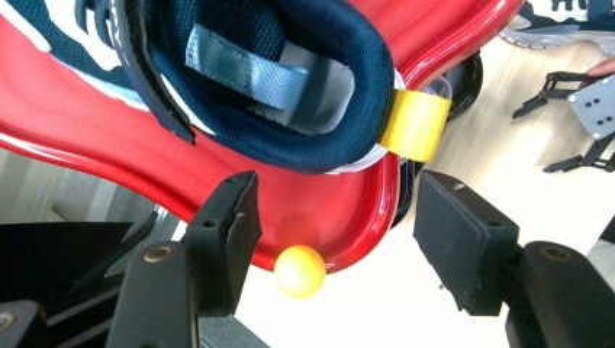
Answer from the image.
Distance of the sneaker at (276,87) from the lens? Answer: 144 millimetres
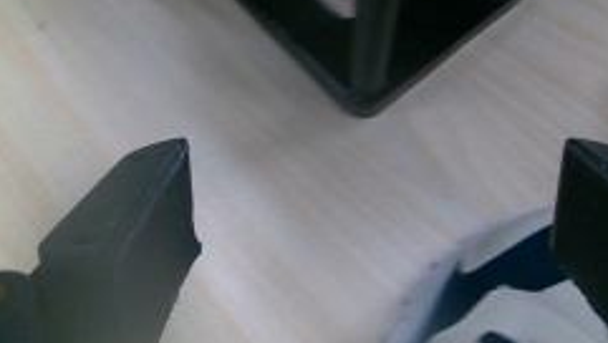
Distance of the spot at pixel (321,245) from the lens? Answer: 233 millimetres
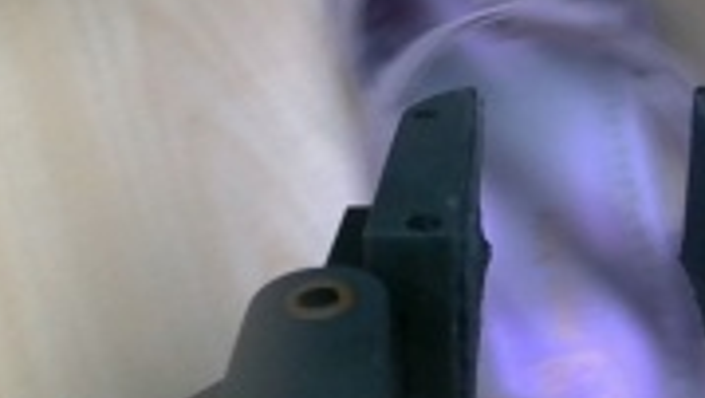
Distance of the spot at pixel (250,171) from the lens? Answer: 201 millimetres
